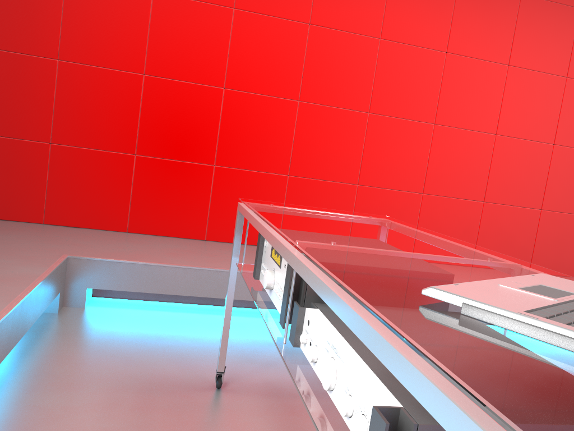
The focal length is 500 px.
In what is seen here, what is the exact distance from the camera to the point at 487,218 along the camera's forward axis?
372 cm

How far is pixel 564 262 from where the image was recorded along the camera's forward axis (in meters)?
3.91

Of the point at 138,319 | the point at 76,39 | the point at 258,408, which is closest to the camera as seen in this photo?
the point at 258,408

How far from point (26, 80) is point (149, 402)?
7.32 ft

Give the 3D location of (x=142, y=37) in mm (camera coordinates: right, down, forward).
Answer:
(-888, -1092, 3059)

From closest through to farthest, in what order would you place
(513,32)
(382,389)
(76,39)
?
(382,389) → (76,39) → (513,32)

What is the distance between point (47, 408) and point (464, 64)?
3279 mm

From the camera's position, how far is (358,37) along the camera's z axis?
11.0 feet

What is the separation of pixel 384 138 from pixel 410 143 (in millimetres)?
200

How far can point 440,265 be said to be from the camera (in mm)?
869

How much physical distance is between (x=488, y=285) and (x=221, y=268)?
2.01m

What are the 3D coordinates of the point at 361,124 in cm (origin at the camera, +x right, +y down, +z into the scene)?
(52, -63, 342)

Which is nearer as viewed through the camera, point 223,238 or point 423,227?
point 223,238

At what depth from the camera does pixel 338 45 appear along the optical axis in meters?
3.32

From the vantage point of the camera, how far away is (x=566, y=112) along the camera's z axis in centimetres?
374

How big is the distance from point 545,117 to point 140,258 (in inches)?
121

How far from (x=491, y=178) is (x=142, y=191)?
8.20ft

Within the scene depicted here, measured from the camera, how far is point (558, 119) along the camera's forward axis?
3741 mm

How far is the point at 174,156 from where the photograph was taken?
3190mm

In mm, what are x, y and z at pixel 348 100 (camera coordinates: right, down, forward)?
(417, -779, 3380)

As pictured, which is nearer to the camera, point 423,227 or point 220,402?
point 220,402

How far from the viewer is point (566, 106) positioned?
12.3ft

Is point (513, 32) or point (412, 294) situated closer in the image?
point (412, 294)
